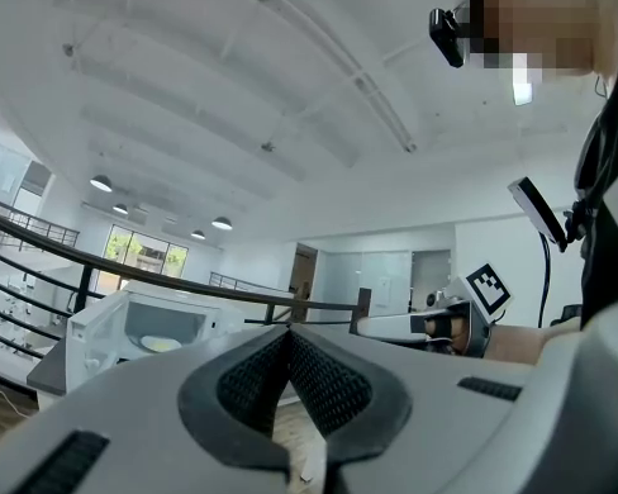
Operator: How far is the spot at pixel (293, 276) from me, looking through this camera?
Robot: 5.52 m
Operator: How far away does the microwave @ (158, 331) sit from the point where this was shot?
Robot: 0.62 m
Operator: From where this photo was taken, how far away is the spot at pixel (280, 146)?
Robot: 3.52 m
